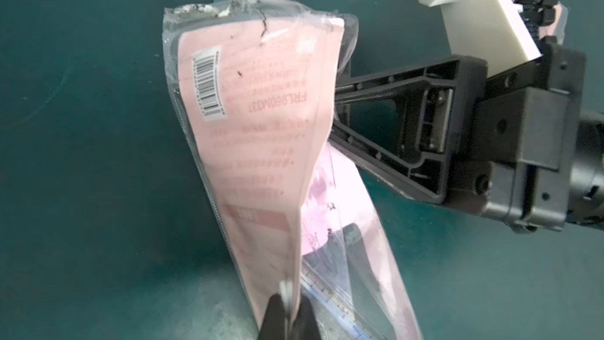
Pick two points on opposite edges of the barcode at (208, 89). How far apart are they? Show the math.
Physical size: about 2.5 cm
Endpoints: (205, 50), (211, 119)
Size in the image = sqrt((211 - 205)^2 + (119 - 50)^2) = 69 px
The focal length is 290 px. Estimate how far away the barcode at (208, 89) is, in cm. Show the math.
Depth = focal length * physical size / size in the image = 290 * 2.5 / 69 = 10.5 cm
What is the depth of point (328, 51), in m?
0.096
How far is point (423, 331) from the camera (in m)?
0.188
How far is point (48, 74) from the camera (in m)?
0.139
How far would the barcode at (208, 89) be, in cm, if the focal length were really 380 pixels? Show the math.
Depth = focal length * physical size / size in the image = 380 * 2.5 / 69 = 13.8 cm
